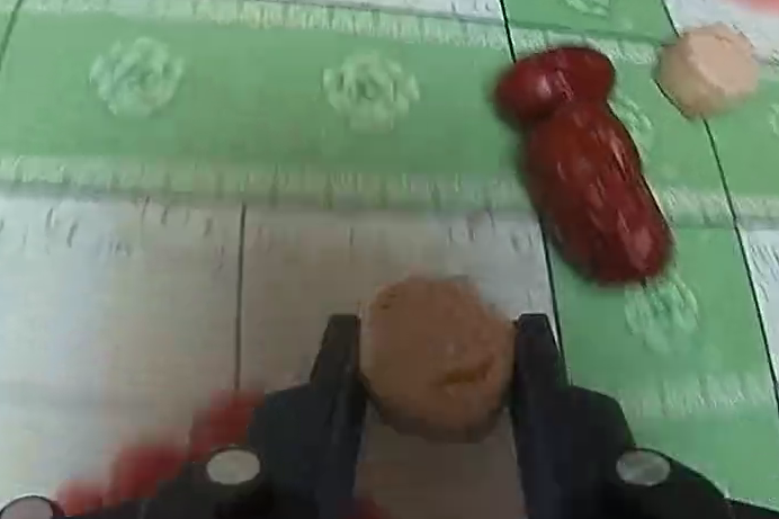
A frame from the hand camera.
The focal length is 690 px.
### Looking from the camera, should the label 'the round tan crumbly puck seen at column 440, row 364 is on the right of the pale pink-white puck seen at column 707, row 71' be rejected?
yes

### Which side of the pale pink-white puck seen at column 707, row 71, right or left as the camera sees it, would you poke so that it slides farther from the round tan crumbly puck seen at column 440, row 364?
left

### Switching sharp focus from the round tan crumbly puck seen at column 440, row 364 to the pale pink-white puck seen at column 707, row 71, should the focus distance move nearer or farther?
farther

